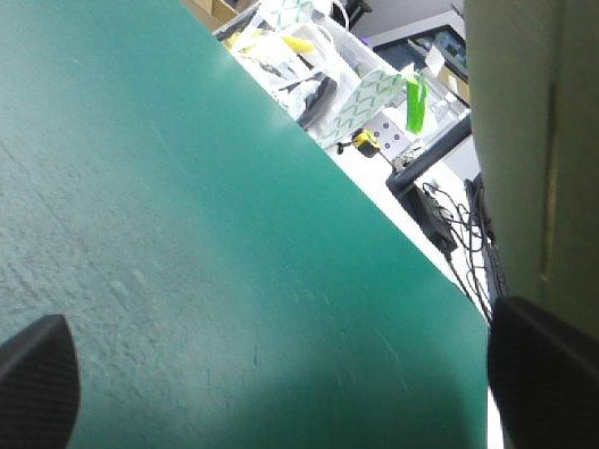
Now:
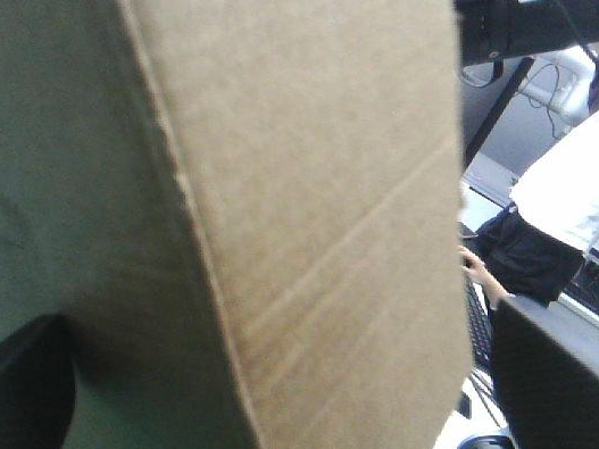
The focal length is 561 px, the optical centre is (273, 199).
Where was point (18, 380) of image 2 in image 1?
on the gripper
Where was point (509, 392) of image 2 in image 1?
on the gripper
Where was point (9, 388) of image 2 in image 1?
on the gripper
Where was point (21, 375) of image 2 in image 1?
on the gripper
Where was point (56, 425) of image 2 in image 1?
on the gripper
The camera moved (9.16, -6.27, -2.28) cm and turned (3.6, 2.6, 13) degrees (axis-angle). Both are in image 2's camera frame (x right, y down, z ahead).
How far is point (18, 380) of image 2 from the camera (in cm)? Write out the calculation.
Same point in image 1: it moves with the camera, so can't triangulate
Depth ≈ 9.7 cm
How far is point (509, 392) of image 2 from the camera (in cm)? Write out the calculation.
Same point in image 1: it moves with the camera, so can't triangulate
Depth ≈ 11.2 cm
